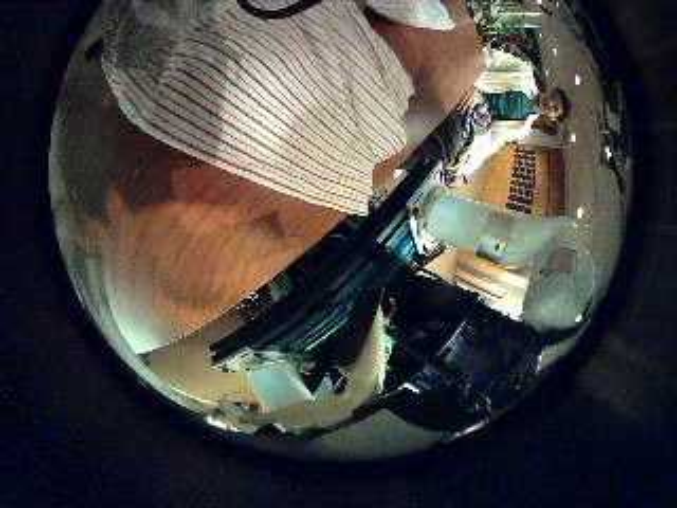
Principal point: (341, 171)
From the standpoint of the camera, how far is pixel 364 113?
0.091 metres

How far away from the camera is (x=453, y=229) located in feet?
0.750

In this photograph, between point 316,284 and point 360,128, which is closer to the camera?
point 360,128

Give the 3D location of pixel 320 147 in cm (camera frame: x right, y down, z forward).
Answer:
(-1.0, -1.2, 8.1)

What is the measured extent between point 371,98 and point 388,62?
1.52 inches

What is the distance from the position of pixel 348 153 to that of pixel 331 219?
0.048m

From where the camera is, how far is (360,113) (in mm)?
91

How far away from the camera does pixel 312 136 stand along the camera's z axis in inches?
3.03

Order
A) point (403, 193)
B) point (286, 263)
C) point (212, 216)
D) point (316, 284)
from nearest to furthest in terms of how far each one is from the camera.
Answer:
point (212, 216) < point (286, 263) < point (316, 284) < point (403, 193)

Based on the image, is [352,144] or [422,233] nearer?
[352,144]

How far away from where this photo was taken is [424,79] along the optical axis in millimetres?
147

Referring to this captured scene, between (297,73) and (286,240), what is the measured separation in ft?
0.309

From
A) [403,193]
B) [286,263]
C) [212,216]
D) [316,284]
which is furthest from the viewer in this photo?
[403,193]

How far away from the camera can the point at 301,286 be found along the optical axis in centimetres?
20.4

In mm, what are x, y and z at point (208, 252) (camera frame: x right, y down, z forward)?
(-76, 47, 67)

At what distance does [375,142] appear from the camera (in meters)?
0.102

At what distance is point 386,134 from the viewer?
0.328 ft

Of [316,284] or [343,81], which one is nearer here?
[343,81]

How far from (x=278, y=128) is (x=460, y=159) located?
2.728 ft

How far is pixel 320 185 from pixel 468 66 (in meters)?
0.393

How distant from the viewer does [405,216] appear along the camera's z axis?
25.6cm

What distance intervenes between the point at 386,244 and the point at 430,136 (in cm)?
64.1

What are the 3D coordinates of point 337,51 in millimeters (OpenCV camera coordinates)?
(-2, -64, 73)
